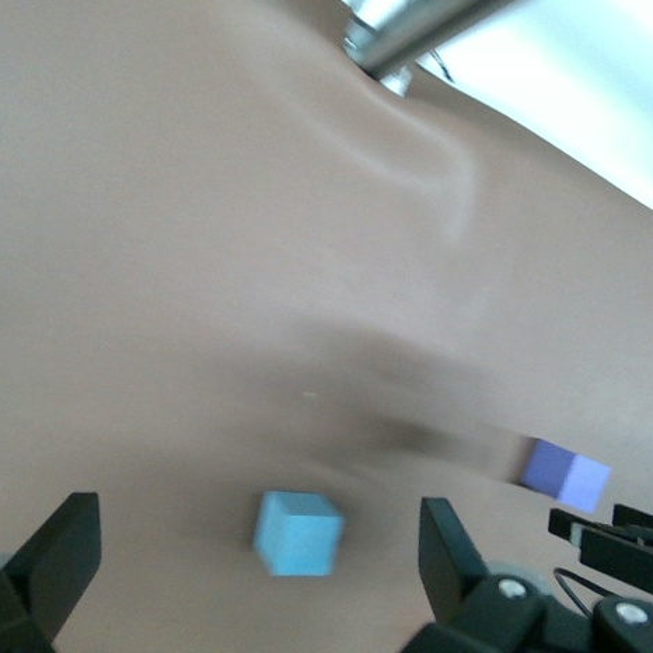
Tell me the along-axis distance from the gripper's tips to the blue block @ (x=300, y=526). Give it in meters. 0.343
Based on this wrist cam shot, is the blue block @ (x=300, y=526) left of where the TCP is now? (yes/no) No.
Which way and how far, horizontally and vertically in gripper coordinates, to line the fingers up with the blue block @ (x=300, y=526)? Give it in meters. 0.016 right; 0.164 down
